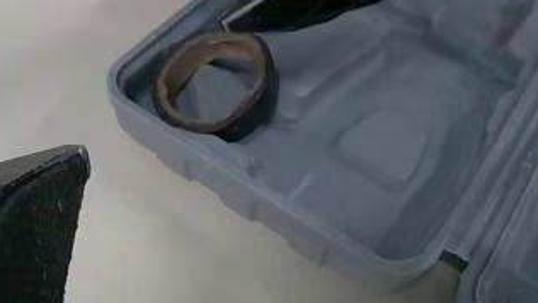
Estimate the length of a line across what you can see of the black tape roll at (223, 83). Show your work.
True span: about 4.1 cm
Opposite edges: (164, 67), (277, 98)
Apparent span = sqrt((277 - 164)^2 + (98 - 67)^2) = 117 px
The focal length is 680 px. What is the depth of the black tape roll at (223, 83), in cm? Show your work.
Depth = focal length * true span / apparent span = 680 * 4.1 / 117 = 23.8 cm
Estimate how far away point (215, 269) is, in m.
0.20
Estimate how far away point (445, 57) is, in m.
0.26
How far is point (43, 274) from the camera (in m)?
0.08
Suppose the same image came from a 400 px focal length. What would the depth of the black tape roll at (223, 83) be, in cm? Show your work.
Depth = focal length * true span / apparent span = 400 * 4.1 / 117 = 14.0 cm
